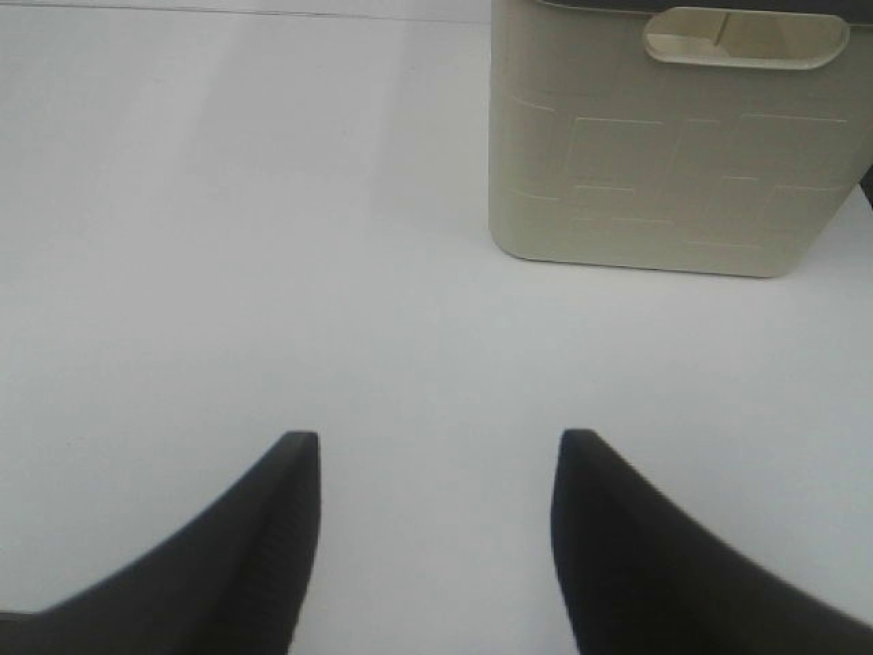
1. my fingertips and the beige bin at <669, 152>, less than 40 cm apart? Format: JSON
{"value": true}
